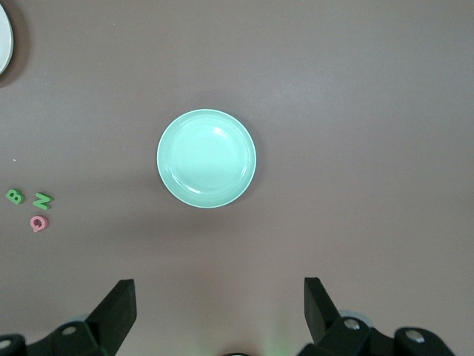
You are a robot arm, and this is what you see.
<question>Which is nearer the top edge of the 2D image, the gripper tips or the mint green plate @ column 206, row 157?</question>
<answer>The mint green plate @ column 206, row 157 is closer to the top edge than the gripper tips.</answer>
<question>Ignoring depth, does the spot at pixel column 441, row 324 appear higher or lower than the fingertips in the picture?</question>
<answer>The spot at pixel column 441, row 324 is lower in the picture.</answer>
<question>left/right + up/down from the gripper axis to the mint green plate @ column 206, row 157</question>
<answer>The gripper should go 5.2 cm to the left and 5.4 cm up.</answer>
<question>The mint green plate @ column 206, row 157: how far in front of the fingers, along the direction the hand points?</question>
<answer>Still 44.0 cm.</answer>
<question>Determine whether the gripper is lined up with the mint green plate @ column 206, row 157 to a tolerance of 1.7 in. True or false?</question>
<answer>False.</answer>
